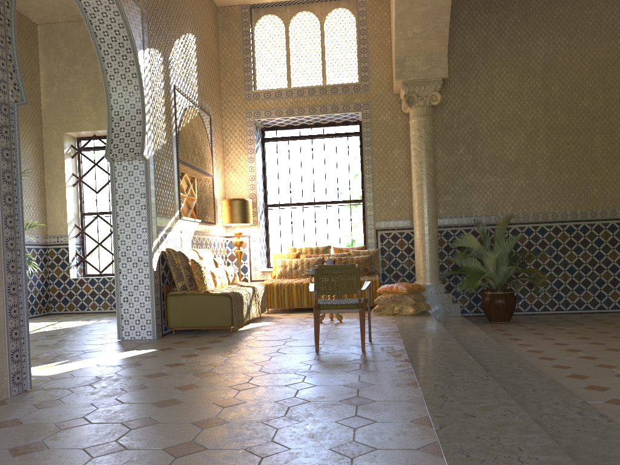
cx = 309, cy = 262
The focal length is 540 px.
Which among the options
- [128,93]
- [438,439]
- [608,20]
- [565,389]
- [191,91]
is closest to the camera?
[438,439]

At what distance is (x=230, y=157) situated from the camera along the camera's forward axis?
1415cm

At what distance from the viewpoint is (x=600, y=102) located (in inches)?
516

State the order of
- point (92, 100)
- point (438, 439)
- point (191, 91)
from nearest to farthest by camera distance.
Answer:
point (438, 439), point (191, 91), point (92, 100)

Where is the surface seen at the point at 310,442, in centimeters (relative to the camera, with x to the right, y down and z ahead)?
(0, 130, 387)

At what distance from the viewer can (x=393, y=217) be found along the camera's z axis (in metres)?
13.7

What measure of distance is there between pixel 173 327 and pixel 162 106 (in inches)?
162

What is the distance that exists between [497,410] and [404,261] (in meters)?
9.35

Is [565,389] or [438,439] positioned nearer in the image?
[438,439]

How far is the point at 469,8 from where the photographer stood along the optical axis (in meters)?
13.4

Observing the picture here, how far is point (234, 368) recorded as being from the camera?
21.5ft

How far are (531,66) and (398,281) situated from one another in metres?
6.26

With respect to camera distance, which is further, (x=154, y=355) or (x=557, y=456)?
(x=154, y=355)

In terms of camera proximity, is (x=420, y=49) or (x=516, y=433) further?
(x=420, y=49)

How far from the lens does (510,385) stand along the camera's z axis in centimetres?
593

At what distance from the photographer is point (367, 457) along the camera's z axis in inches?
139

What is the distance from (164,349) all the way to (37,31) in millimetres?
11346

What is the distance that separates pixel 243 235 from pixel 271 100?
3607 millimetres

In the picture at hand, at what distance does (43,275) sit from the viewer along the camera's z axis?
14.6 m

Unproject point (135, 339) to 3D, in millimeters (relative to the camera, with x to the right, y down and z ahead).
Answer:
(-3040, 1349, 9331)

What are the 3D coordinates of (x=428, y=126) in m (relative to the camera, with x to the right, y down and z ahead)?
(2.80, -3.21, 12.69)

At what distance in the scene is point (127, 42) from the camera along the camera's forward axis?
885cm

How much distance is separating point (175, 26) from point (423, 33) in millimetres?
5444
